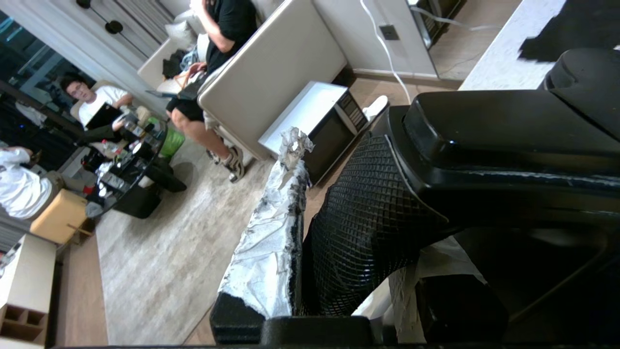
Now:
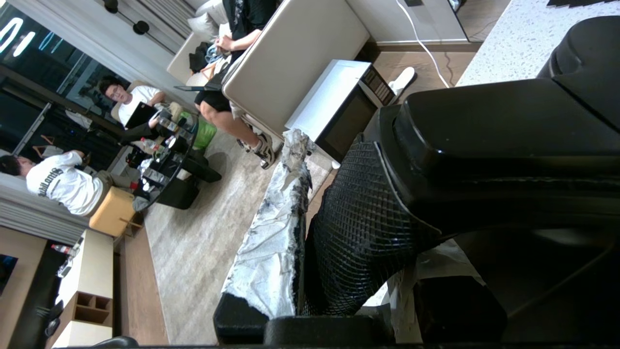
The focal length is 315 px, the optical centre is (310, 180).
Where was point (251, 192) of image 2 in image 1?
[216, 205]
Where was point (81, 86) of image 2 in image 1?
[39, 79]
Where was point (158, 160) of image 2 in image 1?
[119, 164]
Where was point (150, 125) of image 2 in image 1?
[113, 127]
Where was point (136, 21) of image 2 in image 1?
[110, 20]
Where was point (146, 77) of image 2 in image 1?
[114, 77]
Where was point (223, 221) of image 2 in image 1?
[184, 234]
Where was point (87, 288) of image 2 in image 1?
[19, 300]
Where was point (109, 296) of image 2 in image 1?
[45, 311]
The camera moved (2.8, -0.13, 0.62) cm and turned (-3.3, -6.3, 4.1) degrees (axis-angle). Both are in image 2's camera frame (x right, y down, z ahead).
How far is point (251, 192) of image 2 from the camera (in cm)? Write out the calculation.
Match in image 1: (216, 205)
Lens distortion: small
Corrected for the turn = (216, 205) rotated by (3.3, 6.3, -4.1) degrees = (254, 192)
Shift in x = 254 - 251 = 3 px, too small to triangulate
Depth by eye ≈ 238.9 cm
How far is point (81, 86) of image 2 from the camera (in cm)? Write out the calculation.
Match in image 1: (39, 79)
Lens distortion: small
Corrected for the turn = (39, 79) rotated by (3.3, 6.3, -4.1) degrees = (84, 85)
Shift in x = 84 - 81 = 3 px, too small to triangulate
Depth by eye ≈ 381.5 cm
